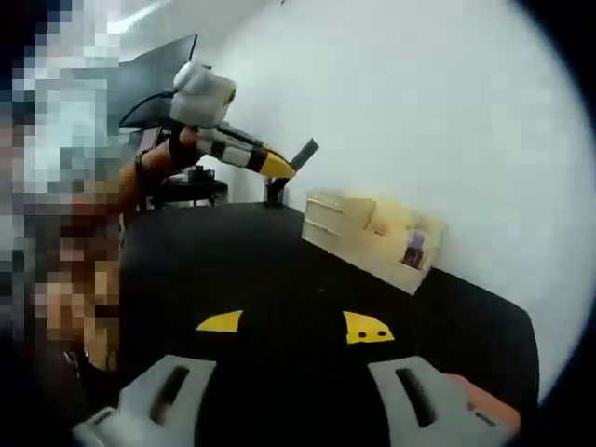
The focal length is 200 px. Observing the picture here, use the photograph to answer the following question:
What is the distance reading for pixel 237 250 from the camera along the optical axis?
447mm

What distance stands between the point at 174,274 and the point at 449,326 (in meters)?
0.514

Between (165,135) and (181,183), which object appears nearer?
(165,135)

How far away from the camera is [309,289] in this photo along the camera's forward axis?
341mm

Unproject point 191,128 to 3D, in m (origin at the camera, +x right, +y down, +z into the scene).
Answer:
(-0.124, -0.112, 0.191)

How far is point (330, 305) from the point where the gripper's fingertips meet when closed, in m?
0.194

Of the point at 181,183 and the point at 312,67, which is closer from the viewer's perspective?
the point at 312,67

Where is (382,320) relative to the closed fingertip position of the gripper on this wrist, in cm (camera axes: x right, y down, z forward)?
(12.6, 10.2, 13.7)

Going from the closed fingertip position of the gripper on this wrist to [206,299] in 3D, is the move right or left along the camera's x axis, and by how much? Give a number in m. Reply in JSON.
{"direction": "left", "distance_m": 0.153}

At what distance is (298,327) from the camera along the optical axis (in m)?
0.246

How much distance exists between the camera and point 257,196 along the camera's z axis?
3.842 ft

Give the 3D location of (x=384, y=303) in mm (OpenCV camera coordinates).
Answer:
(159, 146, 310)

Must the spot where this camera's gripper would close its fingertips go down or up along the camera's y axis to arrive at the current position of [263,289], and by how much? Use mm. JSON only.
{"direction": "down", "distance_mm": 60}

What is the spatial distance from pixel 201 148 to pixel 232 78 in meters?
1.729

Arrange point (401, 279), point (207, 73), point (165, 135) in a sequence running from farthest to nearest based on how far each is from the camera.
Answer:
point (165, 135), point (401, 279), point (207, 73)

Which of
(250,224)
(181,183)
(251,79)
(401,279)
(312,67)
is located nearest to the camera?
(401,279)

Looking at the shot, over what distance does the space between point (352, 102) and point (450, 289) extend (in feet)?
2.182

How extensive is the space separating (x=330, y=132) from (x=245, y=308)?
66.9 cm

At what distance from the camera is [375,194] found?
59.1 cm

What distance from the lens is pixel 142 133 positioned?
25.03 inches

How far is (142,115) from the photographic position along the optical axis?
20.90 inches

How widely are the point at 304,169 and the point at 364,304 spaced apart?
64.4 cm

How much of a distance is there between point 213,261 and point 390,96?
27.09 inches

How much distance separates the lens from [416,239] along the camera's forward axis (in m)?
0.353

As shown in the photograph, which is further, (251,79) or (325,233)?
(251,79)

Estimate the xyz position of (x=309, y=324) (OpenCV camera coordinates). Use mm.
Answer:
(19, 146, 254)

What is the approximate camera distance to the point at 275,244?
20.16 inches
